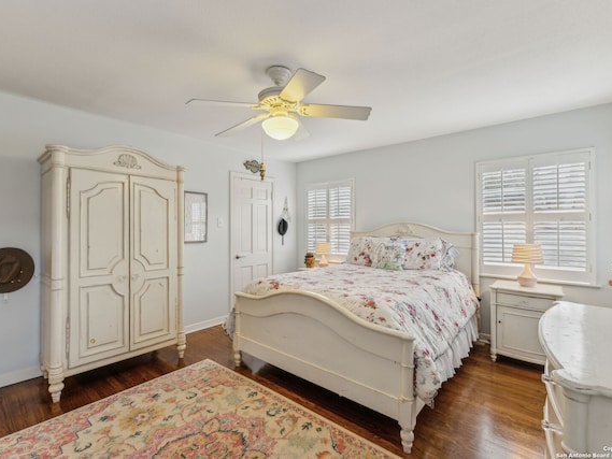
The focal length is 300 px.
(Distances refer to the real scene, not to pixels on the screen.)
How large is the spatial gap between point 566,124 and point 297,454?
3.90 m

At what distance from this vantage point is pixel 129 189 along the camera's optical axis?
9.40ft

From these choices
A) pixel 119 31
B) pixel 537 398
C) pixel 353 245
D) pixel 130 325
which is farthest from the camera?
pixel 353 245

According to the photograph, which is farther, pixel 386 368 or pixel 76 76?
pixel 76 76

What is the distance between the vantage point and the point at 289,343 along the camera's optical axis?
100 inches

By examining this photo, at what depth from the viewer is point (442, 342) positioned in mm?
2277

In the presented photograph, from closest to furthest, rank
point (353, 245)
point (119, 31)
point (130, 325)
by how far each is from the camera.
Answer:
point (119, 31) < point (130, 325) < point (353, 245)

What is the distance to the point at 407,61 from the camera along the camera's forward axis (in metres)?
2.18

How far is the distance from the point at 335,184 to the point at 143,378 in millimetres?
3682

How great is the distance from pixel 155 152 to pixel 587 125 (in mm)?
4681

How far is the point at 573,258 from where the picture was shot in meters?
3.10

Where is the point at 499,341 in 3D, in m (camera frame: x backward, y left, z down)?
(-3.06, -1.94, 1.12)

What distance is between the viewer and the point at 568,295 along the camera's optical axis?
310 cm

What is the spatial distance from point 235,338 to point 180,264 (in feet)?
3.21

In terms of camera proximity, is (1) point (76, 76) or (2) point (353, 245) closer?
(1) point (76, 76)

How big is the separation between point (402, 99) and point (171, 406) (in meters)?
3.23

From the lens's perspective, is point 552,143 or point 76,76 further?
point 552,143

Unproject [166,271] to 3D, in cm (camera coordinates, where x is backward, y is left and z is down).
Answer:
(-314, 145, 44)

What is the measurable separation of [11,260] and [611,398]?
387cm

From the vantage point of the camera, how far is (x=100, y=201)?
2689 millimetres

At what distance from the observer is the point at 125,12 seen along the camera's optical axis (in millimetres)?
1672

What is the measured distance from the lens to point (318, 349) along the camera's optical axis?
234cm

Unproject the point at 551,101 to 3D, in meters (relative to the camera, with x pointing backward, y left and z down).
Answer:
(-2.90, -2.33, -1.22)
